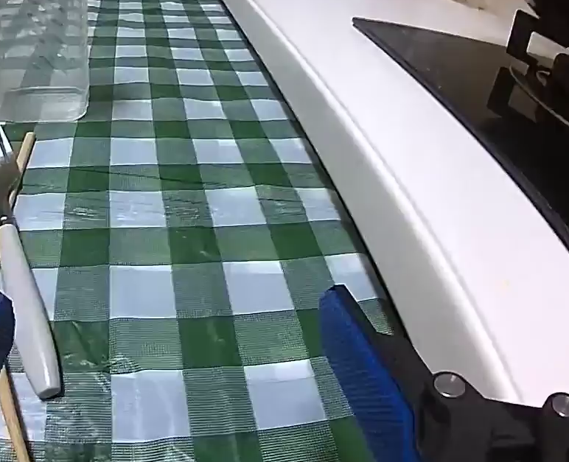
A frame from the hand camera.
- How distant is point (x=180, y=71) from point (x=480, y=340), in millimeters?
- That's roughly 345 millimeters.
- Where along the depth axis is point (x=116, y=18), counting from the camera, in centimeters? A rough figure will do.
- Its depth is about 48 centimeters.
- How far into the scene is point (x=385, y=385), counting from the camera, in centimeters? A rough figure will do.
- It's about 9 centimeters away.
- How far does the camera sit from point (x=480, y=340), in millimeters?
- Looks like 158 millimeters.
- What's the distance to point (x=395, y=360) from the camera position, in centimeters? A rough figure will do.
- The camera is 9 centimeters from point (x=395, y=360).
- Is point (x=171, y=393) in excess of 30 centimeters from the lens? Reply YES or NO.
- NO
